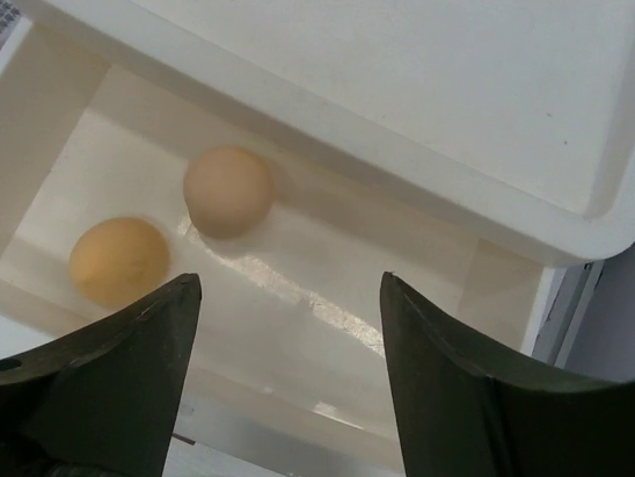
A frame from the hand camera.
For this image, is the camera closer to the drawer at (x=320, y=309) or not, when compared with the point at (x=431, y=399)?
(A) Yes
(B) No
(B) No
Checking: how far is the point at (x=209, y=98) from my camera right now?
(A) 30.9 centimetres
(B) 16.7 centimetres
(B) 16.7 centimetres
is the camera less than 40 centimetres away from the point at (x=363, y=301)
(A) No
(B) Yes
(B) Yes
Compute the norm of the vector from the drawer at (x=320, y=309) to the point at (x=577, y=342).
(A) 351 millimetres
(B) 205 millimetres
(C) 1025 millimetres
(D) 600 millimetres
(A) 351 millimetres
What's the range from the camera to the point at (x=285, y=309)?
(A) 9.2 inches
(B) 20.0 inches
(A) 9.2 inches
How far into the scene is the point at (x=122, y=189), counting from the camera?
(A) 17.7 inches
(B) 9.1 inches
(B) 9.1 inches
